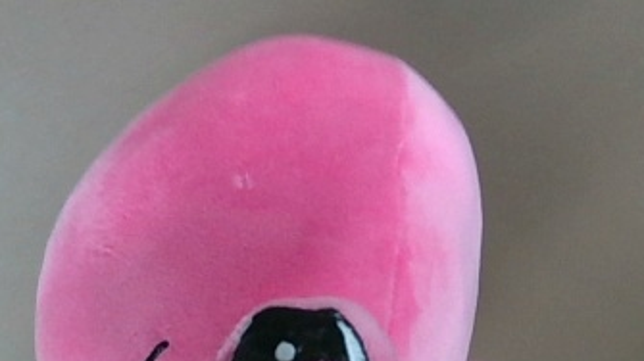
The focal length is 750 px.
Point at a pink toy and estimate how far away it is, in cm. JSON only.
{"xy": [298, 181], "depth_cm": 18.4}
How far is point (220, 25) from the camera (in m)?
0.535
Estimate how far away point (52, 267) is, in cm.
20.4
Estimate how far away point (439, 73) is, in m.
0.555
